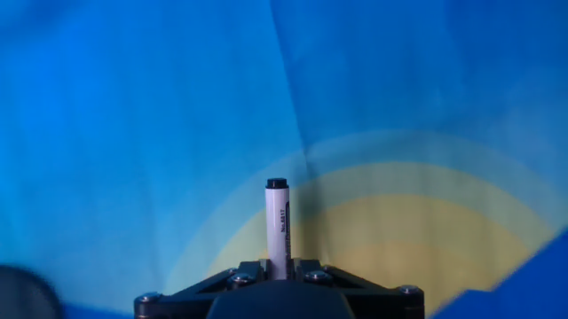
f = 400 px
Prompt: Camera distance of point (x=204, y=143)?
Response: 0.382 m

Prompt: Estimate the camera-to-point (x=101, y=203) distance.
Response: 0.390 m

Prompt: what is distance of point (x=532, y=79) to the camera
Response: 0.380 m

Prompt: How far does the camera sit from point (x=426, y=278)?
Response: 0.415 m

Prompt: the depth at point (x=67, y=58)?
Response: 0.361 m

